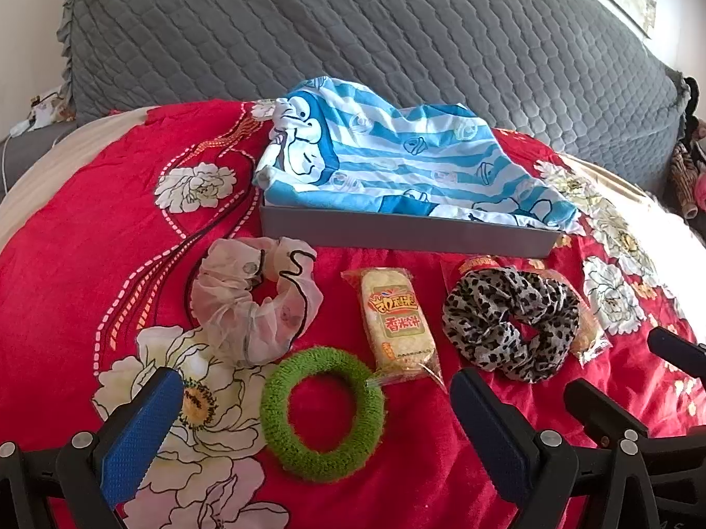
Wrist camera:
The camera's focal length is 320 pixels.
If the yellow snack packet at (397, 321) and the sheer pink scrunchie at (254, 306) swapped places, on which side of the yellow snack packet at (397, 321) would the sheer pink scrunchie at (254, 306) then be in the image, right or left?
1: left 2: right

2: right

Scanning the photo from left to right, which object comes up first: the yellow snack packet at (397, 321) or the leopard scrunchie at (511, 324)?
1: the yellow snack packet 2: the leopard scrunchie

1: the yellow snack packet

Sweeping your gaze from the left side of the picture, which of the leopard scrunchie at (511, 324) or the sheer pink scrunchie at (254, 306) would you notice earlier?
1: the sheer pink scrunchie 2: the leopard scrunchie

1: the sheer pink scrunchie

